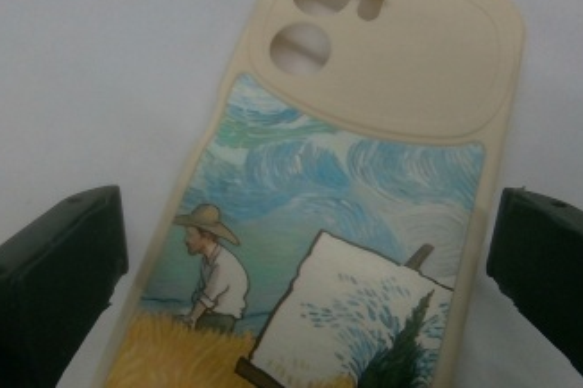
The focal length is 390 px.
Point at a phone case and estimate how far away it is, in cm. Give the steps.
Location: (304, 278)
Edges: (189, 161), (484, 227)
Size in the image = sqrt((484 - 189)^2 + (227 - 161)^2) = 302 px
Real size: about 8.8 cm
Depth = focal length * real size / size in the image = 390 * 8.8 / 302 = 11.4 cm
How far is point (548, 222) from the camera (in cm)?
7.0
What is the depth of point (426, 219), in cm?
10.7
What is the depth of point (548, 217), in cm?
7.0
